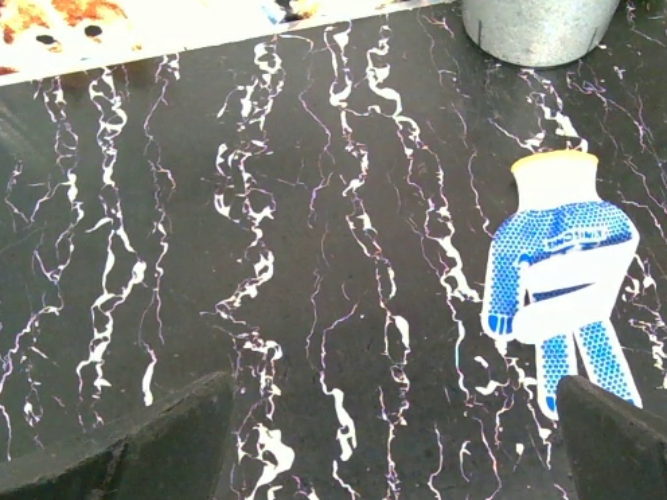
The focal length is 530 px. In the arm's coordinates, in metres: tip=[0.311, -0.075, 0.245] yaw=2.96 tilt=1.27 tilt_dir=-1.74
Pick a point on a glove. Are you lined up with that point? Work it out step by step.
Glove: pixel (561, 256)
Spot straight below the gripper: (405, 480)
Gap right in the image ≈ 0.119 m
Gap up in the image ≈ 0.162 m
Image right, in the arm's axes = (cos(yaw), sin(yaw)) = (cos(2.96), sin(2.96)) = (-0.984, 0.181)
Image up, in the arm's axes = (-sin(yaw), cos(yaw)) = (-0.181, -0.984)
Move = gap right × image right + gap up × image up = 0.119 × (-0.984, 0.181) + 0.162 × (-0.181, -0.984) = (-0.146, -0.138) m
Goal = tip + move = (0.311, -0.075) + (-0.146, -0.138) = (0.165, -0.213) m
Length of the move = √((-0.146)² + (-0.138)²) = 0.201 m
Lined up (within 0.02 m)? 0.201 ≥ 0.02, so no
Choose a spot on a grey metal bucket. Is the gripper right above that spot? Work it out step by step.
Grey metal bucket: pixel (531, 30)
Spot straight below the gripper: (405, 480)
Gap right in the image ≈ 0.110 m
Gap up in the image ≈ 0.372 m
Image right, in the arm's axes = (cos(yaw), sin(yaw)) = (cos(2.96), sin(2.96)) = (-0.984, 0.181)
Image up, in the arm's axes = (-sin(yaw), cos(yaw)) = (-0.181, -0.984)
Move = gap right × image right + gap up × image up = 0.110 × (-0.984, 0.181) + 0.372 × (-0.181, -0.984) = (-0.176, -0.346) m
Goal = tip + move = (0.311, -0.075) + (-0.176, -0.346) = (0.135, -0.421) m
Length of the move = √((-0.176)² + (-0.346)²) = 0.388 m
Lined up (within 0.02 m)? 0.388 ≥ 0.02, so no
